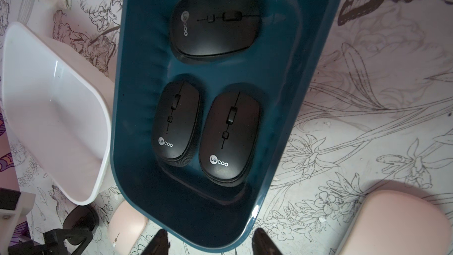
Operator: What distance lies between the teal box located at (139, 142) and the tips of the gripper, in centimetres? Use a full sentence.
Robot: Right now, the teal box located at (139, 142) is 15.5 centimetres from the gripper tips.
